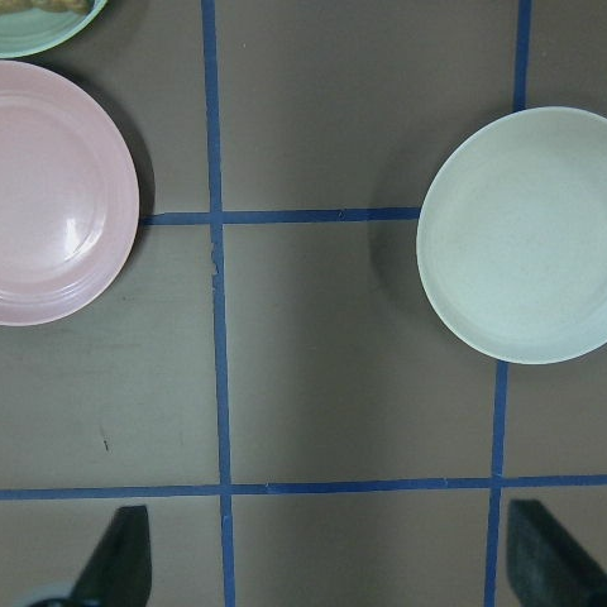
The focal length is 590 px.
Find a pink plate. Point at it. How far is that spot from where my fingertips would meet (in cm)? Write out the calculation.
Where the fingertips would meet: pixel (324, 516), depth ≈ 16.0 cm
Pink plate: pixel (6, 183), depth ≈ 47.2 cm
Forward = object depth − fingertip depth = 47.2 − 16.0 = 31.2 cm
Right of the fingertips ≈ -23.1 cm
Down from the fingertips ≈ -15.6 cm
Total distance = √(forward² + right² + down²) = √(31.2² + (-23.1)² + (-15.6)²) = 41.8 cm
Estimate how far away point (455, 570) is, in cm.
54.2
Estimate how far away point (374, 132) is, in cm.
46.6
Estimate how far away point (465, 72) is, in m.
0.459
